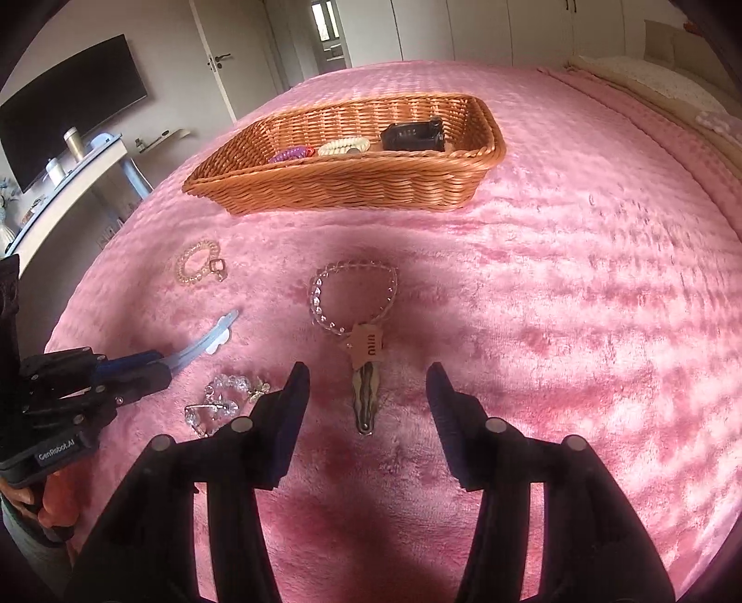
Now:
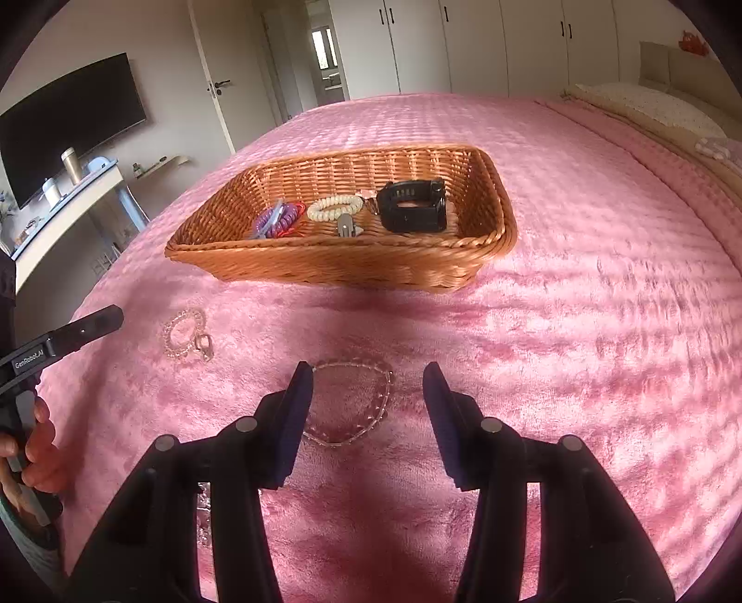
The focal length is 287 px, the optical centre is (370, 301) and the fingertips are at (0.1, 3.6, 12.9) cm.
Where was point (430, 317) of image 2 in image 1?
[431, 228]
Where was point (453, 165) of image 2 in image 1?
[451, 112]
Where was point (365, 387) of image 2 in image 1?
[372, 282]
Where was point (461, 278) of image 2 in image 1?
[458, 193]
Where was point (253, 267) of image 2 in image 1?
[266, 194]
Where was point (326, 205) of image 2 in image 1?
[334, 146]
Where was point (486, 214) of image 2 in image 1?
[478, 140]
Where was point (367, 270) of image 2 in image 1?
[372, 187]
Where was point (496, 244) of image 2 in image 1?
[487, 156]
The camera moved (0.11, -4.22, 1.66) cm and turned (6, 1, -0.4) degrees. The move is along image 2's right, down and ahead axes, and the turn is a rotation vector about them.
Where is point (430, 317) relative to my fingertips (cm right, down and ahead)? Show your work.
Match in image 1: (431, 228)
Lens distortion: small
Without the rotation = (431, 228) rotated by (-6, -1, 0.4) degrees = (425, 260)
Parallax in y = 260 - 317 = -57 px
Pixels from centre = 260 - 301 = -41 px
Depth = (focal length * move down - pixels from centre * move ahead) / parallax = (287 * (-4.22) - (-41) * 1.66) / (-57) = (-1211.14 - (-68.06)) / (-57) = -1143.08 / (-57) = 20.1 cm
Right of the camera = (x - centre x) * depth / focal length = (430 - 370) * 20.1 / 287 = 4.2 cm
Down from the camera = (y - centre y) * depth / focal length = (317 - 301) * 20.1 / 287 = 1.1 cm
From the fingertips = (right, down, depth) - fingertips = (4.2, 1.1, 20.1) - (0.1, 3.6, 12.9) = (4.1, -2.5, 7.2) cm
Is that point where the fingertips would close? no
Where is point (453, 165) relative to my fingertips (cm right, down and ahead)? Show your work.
Match in image 1: (451, 112)
Lens distortion: too large to triangulate
Depth ~ 27.2 cm
Right of the camera ~ 8.9 cm
Down from the camera ~ -14.5 cm
From the fingertips = (right, down, depth) - fingertips = (8.9, -14.5, 27.2) - (0.1, 3.6, 12.9) = (8.8, -18.1, 14.3) cm
Is that point where the fingertips would close? no
